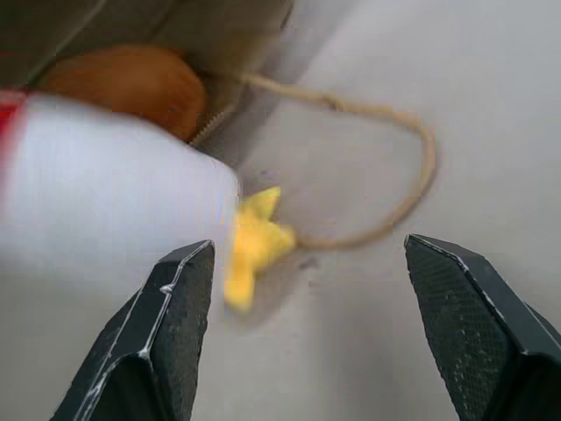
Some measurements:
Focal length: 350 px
What's the distance from my viewpoint to the surface at column 448, row 181?
(A) 128 millimetres (B) 538 millimetres (C) 263 millimetres (D) 63 millimetres
A
Range to the surface at column 330, row 250?
(A) 551 millimetres (B) 277 millimetres (C) 140 millimetres
C
For my depth test, please say which of the surface at column 173, row 280 and the surface at column 435, row 144 is the farther object.
(A) the surface at column 435, row 144 (B) the surface at column 173, row 280
A
